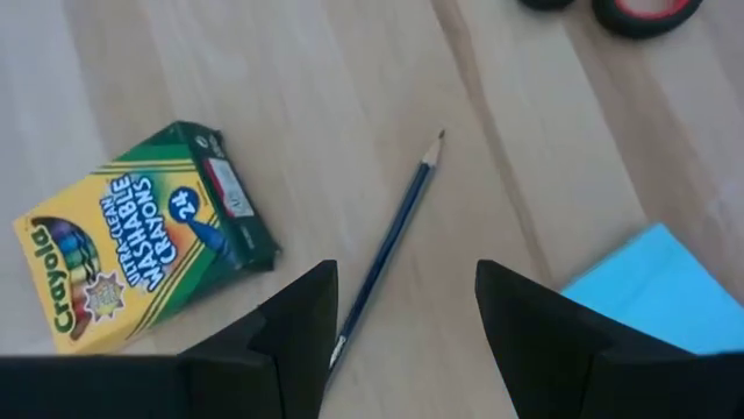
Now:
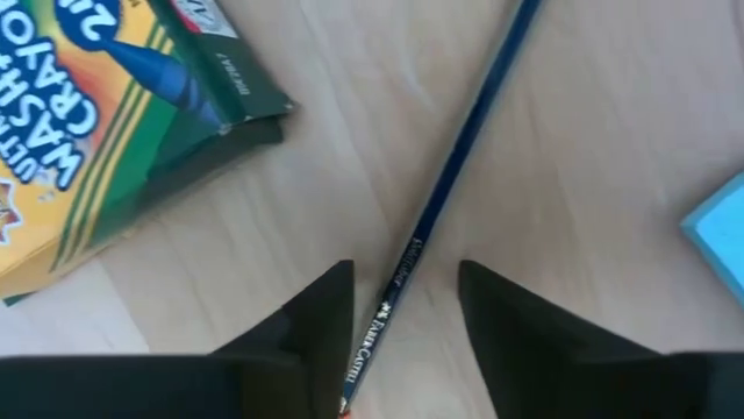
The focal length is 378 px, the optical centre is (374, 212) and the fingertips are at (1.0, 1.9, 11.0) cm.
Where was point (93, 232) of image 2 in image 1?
[158, 316]
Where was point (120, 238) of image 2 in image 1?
[170, 321]
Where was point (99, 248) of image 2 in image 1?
[156, 327]
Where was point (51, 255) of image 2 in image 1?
[132, 328]
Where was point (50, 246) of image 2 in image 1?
[134, 322]
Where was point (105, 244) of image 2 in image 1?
[160, 325]
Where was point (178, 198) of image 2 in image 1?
[208, 300]
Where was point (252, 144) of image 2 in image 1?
[255, 272]
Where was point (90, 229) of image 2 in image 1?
[157, 314]
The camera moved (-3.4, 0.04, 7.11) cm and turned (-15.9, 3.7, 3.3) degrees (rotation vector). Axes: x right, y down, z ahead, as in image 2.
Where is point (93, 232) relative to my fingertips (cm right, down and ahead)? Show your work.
Same point in image 1: (158, 316)
Lens distortion: small
Corrected for the turn = (158, 316) rotated by (15.9, -3.7, -3.3) degrees = (138, 223)
Disparity in x = 138 - 93 = 45 px
Pixels from centre = 138 - 374 = -236 px
Depth = (focal length × move right - pixels from centre × move ahead) / disparity = (378 × (-3.4) - (-236) × 7.11) / 45 = (-1285.2 - (-1677.96)) / 45 = 392.76 / 45 = 8.7 cm
Right of the camera = (x - centre x) × depth / focal length = (93 - 374) × 8.7 / 378 = -6.5 cm
Down from the camera = (y - centre y) × depth / focal length = (232 - 212) × 8.7 / 378 = 0.5 cm
Offset = (right, down, depth) - fingertips = (-6.5, 0.5, 8.7) - (1.0, 1.9, 11.0) = (-7.5, -1.4, -2.3) cm
Between the fingers? no
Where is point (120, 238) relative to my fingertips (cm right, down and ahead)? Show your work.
Same point in image 1: (170, 321)
Lens distortion: small, but the point shifts too little to triangulate reliably
Estimated depth ≈ 10.9 cm
Right of the camera = (x - centre x) × depth / focal length = (120 - 374) × 10.9 / 378 = -7.3 cm
Down from the camera = (y - centre y) × depth / focal length = (238 - 212) × 10.9 / 378 = 0.7 cm
Offset = (right, down, depth) - fingertips = (-7.3, 0.7, 10.9) - (1.0, 1.9, 11.0) = (-8.3, -1.2, -0.1) cm
Between the fingers? no
